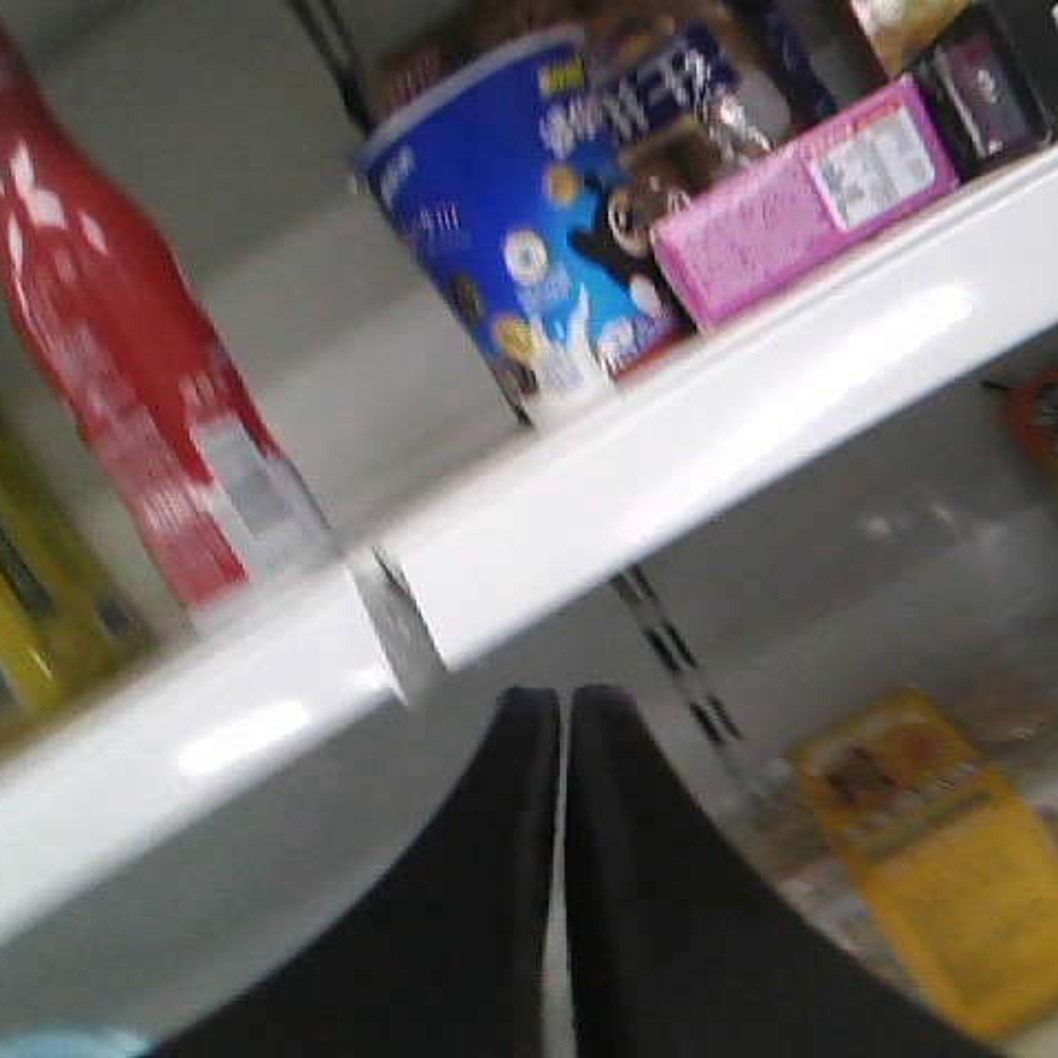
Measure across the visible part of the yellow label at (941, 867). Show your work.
Actual size ≈ 7.1 cm
Edge pixels: (869, 910), (1032, 813)
Apparent size = √((1032 − 869)² + (910 − 813)²) = 190 px
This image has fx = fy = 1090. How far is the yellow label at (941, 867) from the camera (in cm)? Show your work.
Depth = focal length × actual size ÷ apparent size = 1090 × 7.1 ÷ 190 = 40.7 cm
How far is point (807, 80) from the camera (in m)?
0.507
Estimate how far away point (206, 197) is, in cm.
61.6
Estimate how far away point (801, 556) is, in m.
0.615
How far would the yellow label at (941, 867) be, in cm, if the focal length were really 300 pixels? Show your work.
Depth = focal length × actual size ÷ apparent size = 300 × 7.1 ÷ 190 = 11.2 cm
